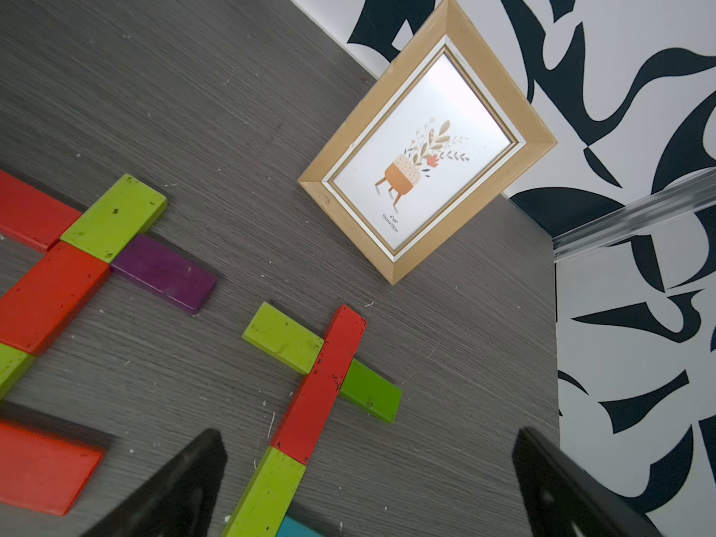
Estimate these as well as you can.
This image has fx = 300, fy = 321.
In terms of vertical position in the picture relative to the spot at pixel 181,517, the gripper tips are further up.
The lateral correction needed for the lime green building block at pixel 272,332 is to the left.
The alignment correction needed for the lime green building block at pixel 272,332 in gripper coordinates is 0.082m to the left and 0.059m down.
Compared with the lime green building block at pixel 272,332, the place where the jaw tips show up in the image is lower.
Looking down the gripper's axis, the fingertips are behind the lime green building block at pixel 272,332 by 0.130m.
